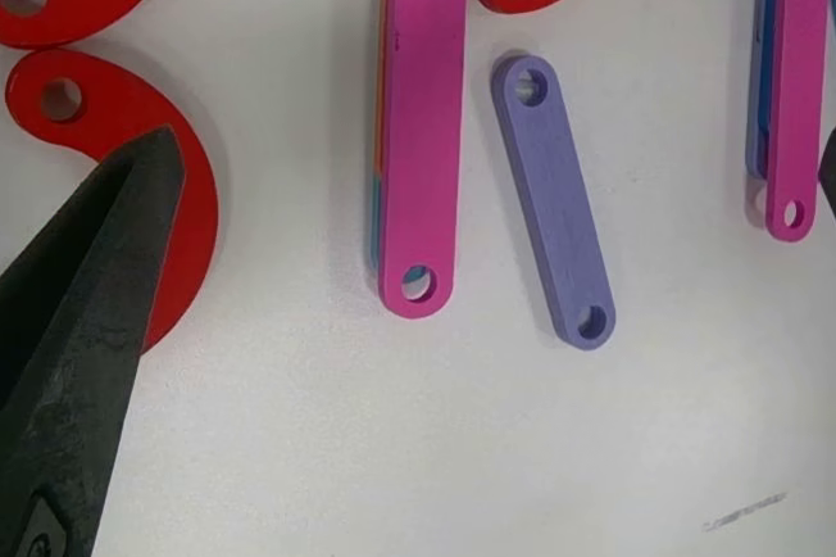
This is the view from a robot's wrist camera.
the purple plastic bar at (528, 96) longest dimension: 3.4 inches
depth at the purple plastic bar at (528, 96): 9.0 inches
